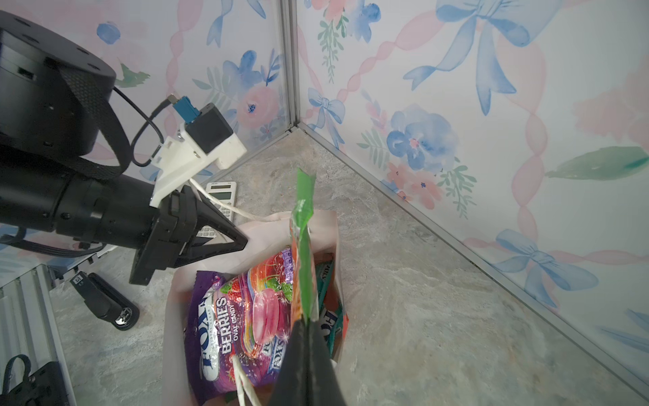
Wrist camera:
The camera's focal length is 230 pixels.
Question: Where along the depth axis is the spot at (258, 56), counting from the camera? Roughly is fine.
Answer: 0.58 m

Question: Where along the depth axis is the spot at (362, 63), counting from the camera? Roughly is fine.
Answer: 0.49 m

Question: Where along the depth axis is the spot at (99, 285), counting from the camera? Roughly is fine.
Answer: 0.46 m

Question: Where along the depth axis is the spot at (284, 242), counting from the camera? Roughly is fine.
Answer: 0.29 m

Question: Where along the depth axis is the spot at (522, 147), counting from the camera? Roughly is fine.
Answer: 0.36 m

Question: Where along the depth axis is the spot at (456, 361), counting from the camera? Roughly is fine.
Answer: 0.40 m

